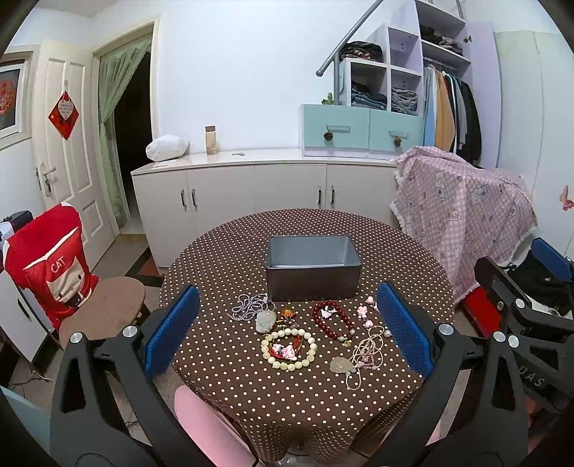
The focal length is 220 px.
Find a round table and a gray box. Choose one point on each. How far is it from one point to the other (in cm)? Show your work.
Round table: pixel (222, 259), depth: about 43.6 cm
Gray box: pixel (313, 268), depth: about 30.6 cm
Difference in the image plane: about 16.9 cm
Depth difference = 43.6 - 30.6 = 13.0 cm
Distance = sqrt(difference in the image plane^2 + depth difference^2) = sqrt(16.9^2 + 13.0^2) = 21.3 cm
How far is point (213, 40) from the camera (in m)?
1.117
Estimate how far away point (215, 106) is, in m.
1.346
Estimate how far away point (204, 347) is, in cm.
24.7
